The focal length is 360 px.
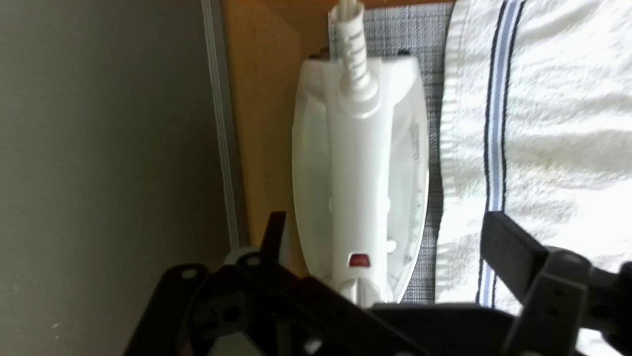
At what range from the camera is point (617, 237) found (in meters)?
0.298

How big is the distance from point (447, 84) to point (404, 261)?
150 mm

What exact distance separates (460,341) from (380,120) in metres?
0.128

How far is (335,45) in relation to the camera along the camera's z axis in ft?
1.029

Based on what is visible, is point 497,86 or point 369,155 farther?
point 497,86

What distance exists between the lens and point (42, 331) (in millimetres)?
399

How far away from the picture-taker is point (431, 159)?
0.315 m

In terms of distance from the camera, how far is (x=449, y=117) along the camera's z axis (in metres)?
0.305

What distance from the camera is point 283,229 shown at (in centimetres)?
13.7

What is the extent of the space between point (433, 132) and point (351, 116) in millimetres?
148

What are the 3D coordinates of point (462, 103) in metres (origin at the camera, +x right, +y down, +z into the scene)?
(0.119, -0.064, 0.300)

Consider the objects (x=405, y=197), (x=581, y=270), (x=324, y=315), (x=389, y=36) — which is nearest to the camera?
(x=324, y=315)

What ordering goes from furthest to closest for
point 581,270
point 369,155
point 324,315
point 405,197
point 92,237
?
1. point 92,237
2. point 405,197
3. point 369,155
4. point 581,270
5. point 324,315

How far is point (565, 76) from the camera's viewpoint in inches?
11.43

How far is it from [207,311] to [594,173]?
317 mm

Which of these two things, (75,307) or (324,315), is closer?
(324,315)

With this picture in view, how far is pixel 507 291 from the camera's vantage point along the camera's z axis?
0.316 meters

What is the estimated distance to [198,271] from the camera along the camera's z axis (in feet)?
0.354

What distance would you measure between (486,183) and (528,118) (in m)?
0.062

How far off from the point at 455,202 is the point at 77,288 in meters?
0.428

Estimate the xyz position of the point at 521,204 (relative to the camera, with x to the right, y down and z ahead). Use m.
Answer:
(0.170, 0.020, 0.302)

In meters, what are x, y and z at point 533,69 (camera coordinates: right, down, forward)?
(0.173, -0.090, 0.293)

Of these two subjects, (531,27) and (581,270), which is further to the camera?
(531,27)
